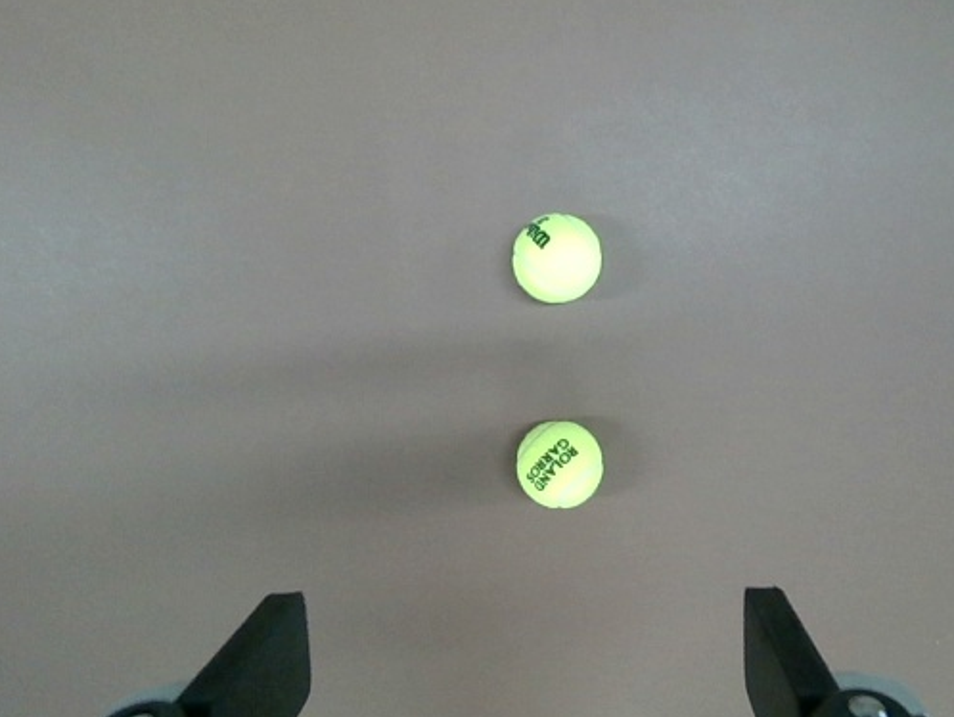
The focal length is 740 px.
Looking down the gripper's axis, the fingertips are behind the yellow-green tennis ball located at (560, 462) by 38.8 cm.
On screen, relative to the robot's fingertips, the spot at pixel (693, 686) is lower.
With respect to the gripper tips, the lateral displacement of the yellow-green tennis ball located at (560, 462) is 0.3 cm to the right.
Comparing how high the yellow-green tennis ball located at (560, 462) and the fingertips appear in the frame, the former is higher.
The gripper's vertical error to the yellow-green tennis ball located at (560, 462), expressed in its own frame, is 8.4 cm down.
